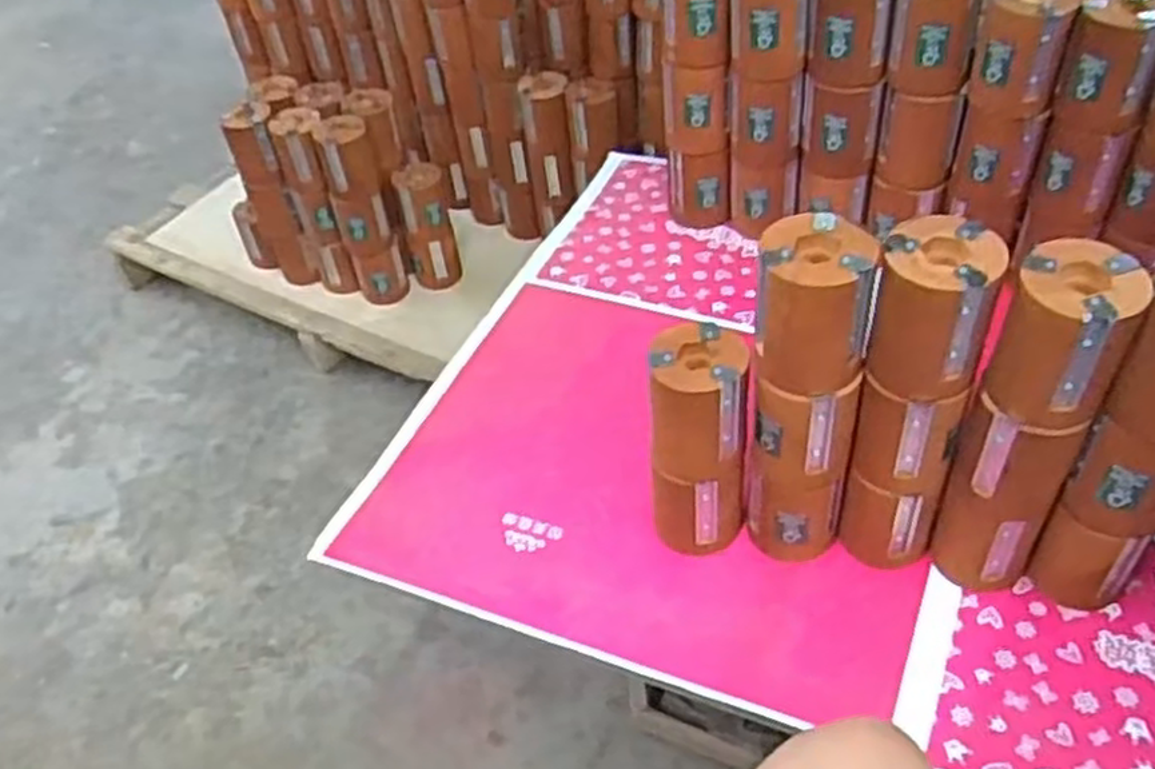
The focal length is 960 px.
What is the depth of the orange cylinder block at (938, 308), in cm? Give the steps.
Edges: (935, 214), (935, 401)
Real span ≈ 12.7 cm
Span in the image = 401 − 214 = 187 px
Distance from the camera = focal length × real span / span in the image = 960 × 12.7 / 187 = 65.2 cm
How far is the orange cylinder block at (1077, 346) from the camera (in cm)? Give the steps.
Edges: (1106, 243), (1017, 421)
Real span ≈ 13.1 cm
Span in the image = √((1106 − 1017)² + (421 − 243)²) = 199 px
Distance from the camera = focal length × real span / span in the image = 960 × 13.1 / 199 = 63.2 cm
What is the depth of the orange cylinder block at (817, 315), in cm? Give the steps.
Edges: (821, 212), (813, 396)
Real span ≈ 12.9 cm
Span in the image = √((821 − 813)² + (396 − 212)²) = 184 px
Distance from the camera = focal length × real span / span in the image = 960 × 12.9 / 184 = 67.3 cm
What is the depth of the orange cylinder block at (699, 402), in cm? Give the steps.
Edges: (698, 322), (698, 481)
Real span ≈ 12.3 cm
Span in the image = 481 − 322 = 159 px
Distance from the camera = focal length × real span / span in the image = 960 × 12.3 / 159 = 74.3 cm
